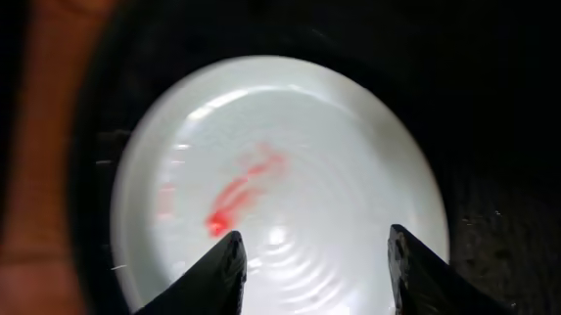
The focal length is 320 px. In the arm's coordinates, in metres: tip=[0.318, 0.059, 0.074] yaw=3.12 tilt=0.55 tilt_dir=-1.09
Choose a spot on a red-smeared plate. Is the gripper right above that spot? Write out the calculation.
Red-smeared plate: at (280, 187)
Going straight down, the gripper lands at: (347, 211)
Gap right in the image ≈ -0.037 m
Gap up in the image ≈ 0.011 m
Image right, in the arm's axes = (cos(yaw), sin(yaw)) = (cos(3.12), sin(3.12)) = (-1.000, 0.022)
Image up, in the arm's axes = (-sin(yaw), cos(yaw)) = (-0.022, -1.000)
Move = gap right × image right + gap up × image up = -0.037 × (-1.000, 0.022) + 0.011 × (-0.022, -1.000) = (0.037, -0.012) m
Goal = tip + move = (0.318, 0.059) + (0.037, -0.012) = (0.355, 0.047) m
Length of the move = √(0.037² + (-0.012)²) = 0.039 m
Lined up (within 0.02 m)? 0.039 ≥ 0.02, so no
